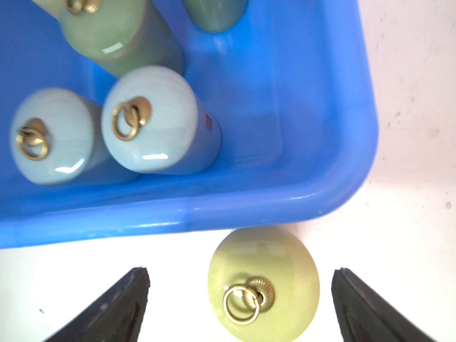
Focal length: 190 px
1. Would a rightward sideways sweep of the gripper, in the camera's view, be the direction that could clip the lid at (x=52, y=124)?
No.
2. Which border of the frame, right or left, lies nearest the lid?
Left.
